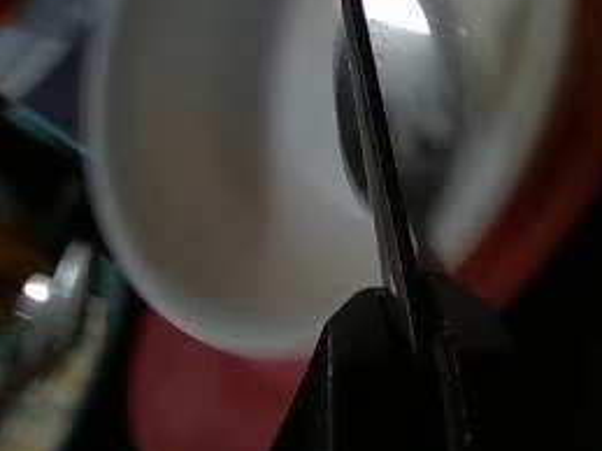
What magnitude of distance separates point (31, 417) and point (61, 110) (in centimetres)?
12.7

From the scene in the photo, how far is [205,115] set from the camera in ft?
0.824

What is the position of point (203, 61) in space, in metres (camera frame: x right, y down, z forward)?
(-0.027, -0.045, 0.253)

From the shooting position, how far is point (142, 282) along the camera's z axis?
219 millimetres

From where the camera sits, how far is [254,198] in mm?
243

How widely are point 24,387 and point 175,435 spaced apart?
0.153 metres

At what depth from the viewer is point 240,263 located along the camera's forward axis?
0.230 metres

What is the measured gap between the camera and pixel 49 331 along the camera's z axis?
1.358ft

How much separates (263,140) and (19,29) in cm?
16.2

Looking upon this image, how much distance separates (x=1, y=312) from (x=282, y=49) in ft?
1.096

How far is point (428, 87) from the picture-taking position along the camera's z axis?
21.0 centimetres

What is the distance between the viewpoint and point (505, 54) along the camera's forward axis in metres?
0.187

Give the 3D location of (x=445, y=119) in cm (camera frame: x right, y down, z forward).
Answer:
(3.0, -2.3, 19.9)

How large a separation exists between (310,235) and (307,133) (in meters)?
0.031

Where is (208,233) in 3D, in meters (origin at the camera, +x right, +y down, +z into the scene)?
(-0.024, 0.002, 0.236)

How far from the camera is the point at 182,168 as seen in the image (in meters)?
0.245

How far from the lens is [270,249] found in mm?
232
